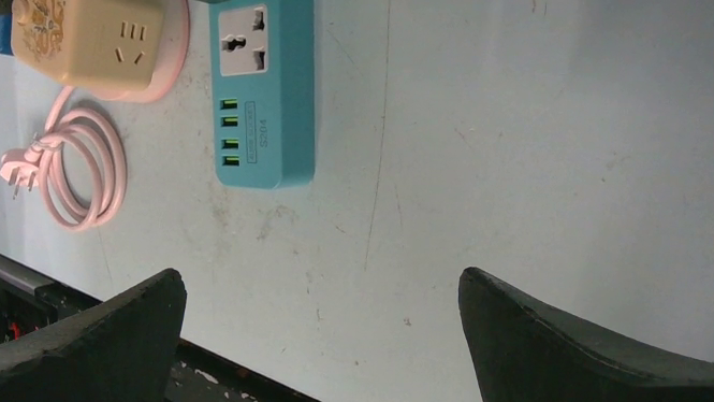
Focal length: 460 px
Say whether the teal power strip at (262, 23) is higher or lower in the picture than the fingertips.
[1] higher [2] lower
1
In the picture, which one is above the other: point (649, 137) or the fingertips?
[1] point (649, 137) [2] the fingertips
1
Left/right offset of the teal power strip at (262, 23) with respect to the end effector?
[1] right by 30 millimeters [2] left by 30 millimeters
2
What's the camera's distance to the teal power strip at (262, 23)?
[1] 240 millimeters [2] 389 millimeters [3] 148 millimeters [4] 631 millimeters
1
